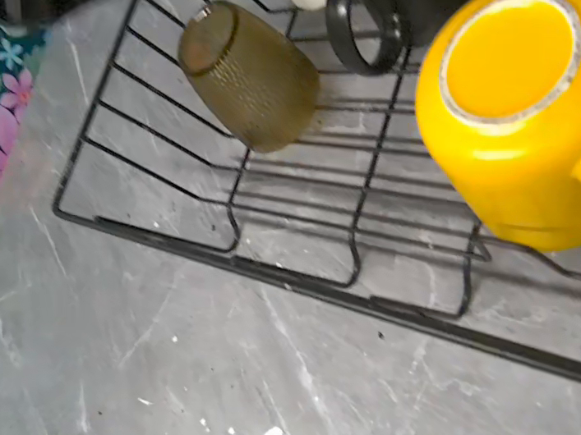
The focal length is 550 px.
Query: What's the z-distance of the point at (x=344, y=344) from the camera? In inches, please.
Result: 13.7 in
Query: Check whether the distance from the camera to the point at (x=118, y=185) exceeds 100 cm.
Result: no
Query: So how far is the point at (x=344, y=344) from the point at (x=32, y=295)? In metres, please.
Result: 0.364 m
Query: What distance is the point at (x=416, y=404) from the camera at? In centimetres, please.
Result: 31.0 cm
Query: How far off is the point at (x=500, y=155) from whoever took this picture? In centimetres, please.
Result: 20.8 cm
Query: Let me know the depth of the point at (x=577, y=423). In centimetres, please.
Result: 26.5 cm
